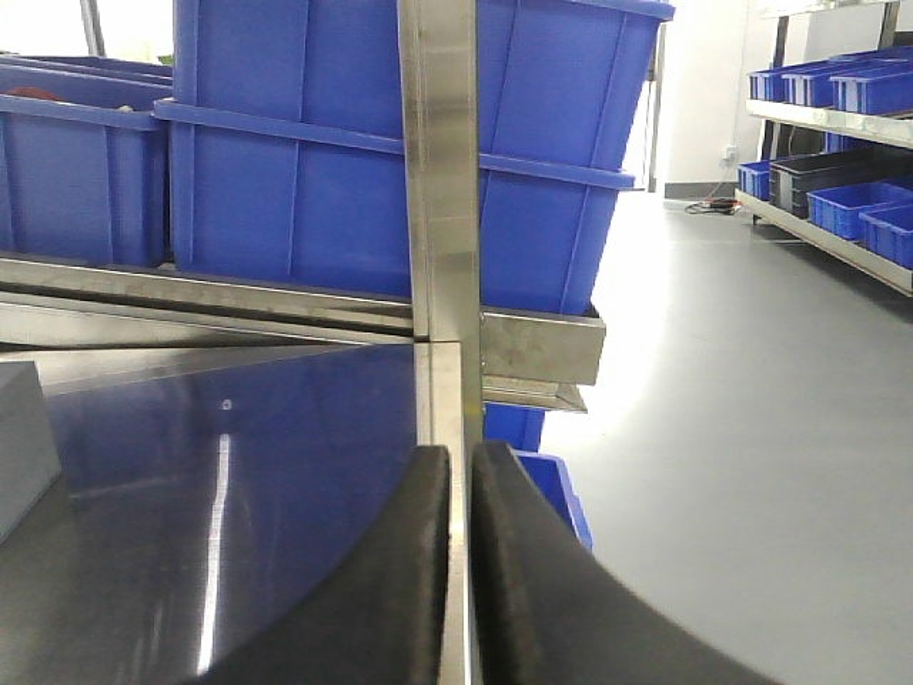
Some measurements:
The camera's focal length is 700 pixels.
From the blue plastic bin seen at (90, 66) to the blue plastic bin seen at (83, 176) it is 45.7 cm.
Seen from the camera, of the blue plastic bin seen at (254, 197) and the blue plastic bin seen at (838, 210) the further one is the blue plastic bin seen at (838, 210).
